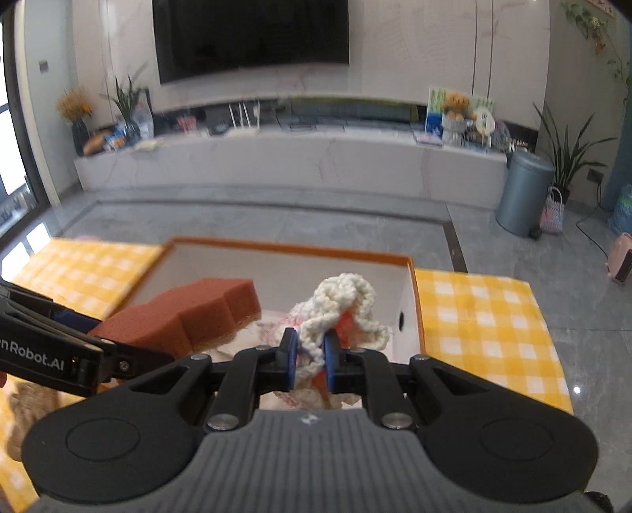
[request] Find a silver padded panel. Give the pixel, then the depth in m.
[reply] This image doesn't seem to have a silver padded panel in it.
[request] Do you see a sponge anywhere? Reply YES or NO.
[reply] YES
